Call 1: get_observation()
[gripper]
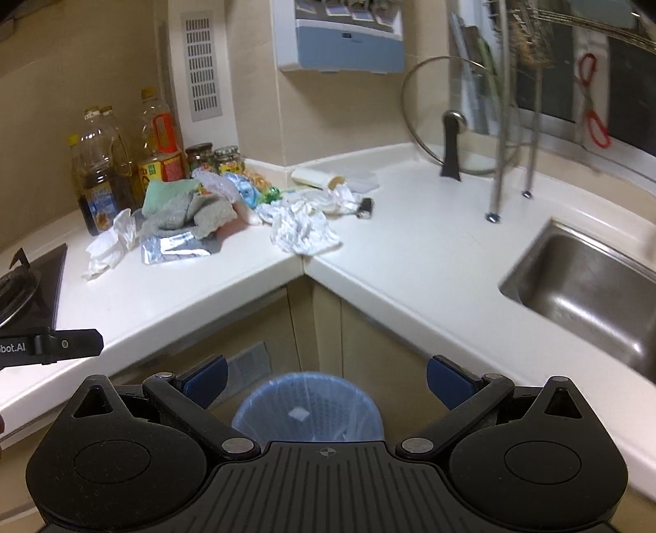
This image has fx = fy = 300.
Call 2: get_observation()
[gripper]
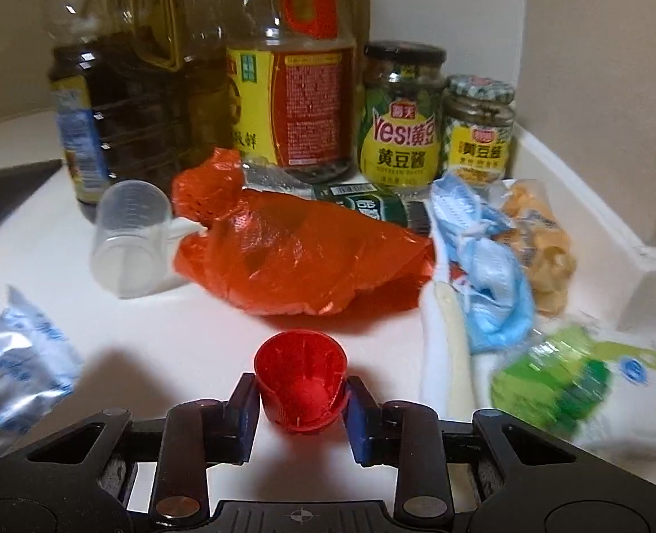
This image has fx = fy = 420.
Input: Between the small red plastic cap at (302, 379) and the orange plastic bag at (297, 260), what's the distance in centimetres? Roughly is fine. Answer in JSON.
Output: {"value_cm": 6}
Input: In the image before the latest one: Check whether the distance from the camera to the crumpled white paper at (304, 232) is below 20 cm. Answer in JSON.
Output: {"value": false}
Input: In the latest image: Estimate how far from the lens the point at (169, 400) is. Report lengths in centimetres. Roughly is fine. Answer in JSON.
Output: {"value_cm": 18}
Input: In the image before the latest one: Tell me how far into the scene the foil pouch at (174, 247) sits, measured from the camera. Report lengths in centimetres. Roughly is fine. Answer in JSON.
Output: {"value_cm": 43}
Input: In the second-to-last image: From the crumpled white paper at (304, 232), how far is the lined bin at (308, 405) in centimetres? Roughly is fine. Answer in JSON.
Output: {"value_cm": 34}
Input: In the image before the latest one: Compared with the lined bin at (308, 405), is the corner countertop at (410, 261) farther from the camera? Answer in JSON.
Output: {"value": false}
